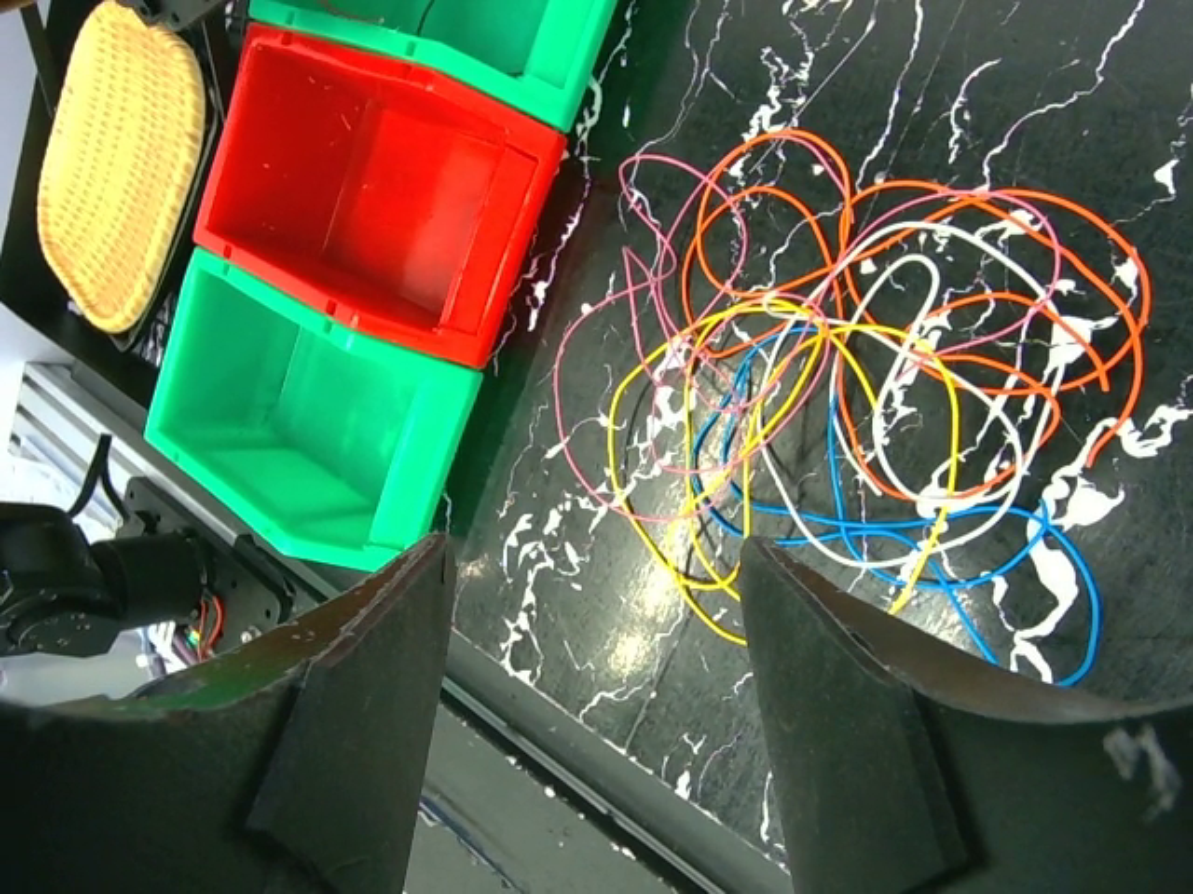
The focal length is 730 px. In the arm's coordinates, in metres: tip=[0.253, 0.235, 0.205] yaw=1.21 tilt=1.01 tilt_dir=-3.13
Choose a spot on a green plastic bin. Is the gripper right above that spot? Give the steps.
Green plastic bin: pixel (317, 427)
Spot straight below the gripper: (815, 516)
Gap right in the picture ≈ -0.315 m
Gap up in the picture ≈ 0.052 m
Picture right, in the arm's axes = (cos(yaw), sin(yaw)) = (cos(1.21), sin(1.21)) = (0.353, 0.936)
Picture up, in the arm's axes = (-sin(yaw), cos(yaw)) = (-0.936, 0.353)
Move = gap right × picture right + gap up × picture up = -0.315 × (0.353, 0.936) + 0.052 × (-0.936, 0.353) = (-0.160, -0.276) m
Goal = tip + move = (0.253, 0.235) + (-0.160, -0.276) = (0.093, -0.041) m
Length of the move = √((-0.160)² + (-0.276)²) = 0.319 m
Lined up (within 0.02 m)? 0.319 ≥ 0.02, so no
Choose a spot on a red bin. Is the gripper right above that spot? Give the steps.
Red bin: pixel (379, 190)
Spot straight below the gripper: (815, 516)
Gap right in the picture ≈ -0.254 m
Gap up in the picture ≈ 0.191 m
Picture right, in the arm's axes = (cos(yaw), sin(yaw)) = (cos(1.21), sin(1.21)) = (0.353, 0.936)
Picture up, in the arm's axes = (-sin(yaw), cos(yaw)) = (-0.936, 0.353)
Move = gap right × picture right + gap up × picture up = -0.254 × (0.353, 0.936) + 0.191 × (-0.936, 0.353) = (-0.268, -0.170) m
Goal = tip + move = (0.253, 0.235) + (-0.268, -0.170) = (-0.015, 0.065) m
Length of the move = √((-0.268)² + (-0.170)²) = 0.317 m
Lined up (within 0.02 m)? 0.317 ≥ 0.02, so no
